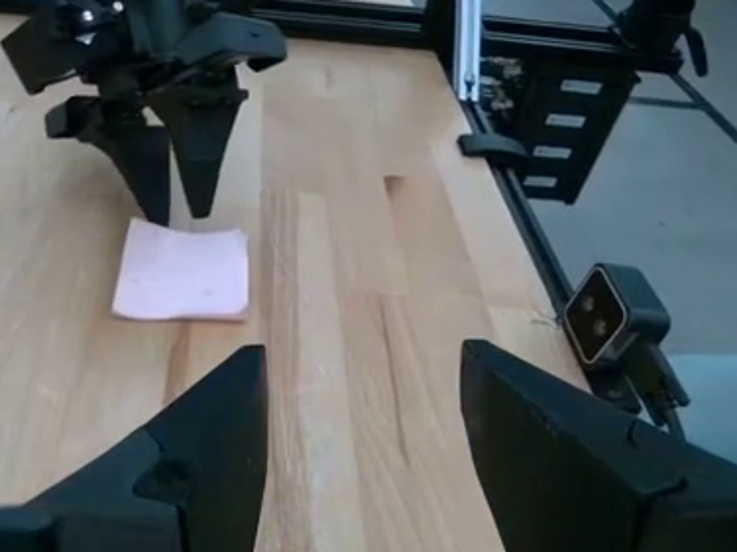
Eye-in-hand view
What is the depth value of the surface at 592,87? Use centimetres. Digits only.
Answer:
73.4
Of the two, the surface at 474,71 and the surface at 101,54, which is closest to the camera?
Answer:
surface at 101,54
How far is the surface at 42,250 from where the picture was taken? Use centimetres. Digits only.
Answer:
36.8
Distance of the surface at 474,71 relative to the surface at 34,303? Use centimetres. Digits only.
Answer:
45.5
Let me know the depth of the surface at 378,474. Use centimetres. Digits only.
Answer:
30.2
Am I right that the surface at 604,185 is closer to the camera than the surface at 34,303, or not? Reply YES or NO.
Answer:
NO.
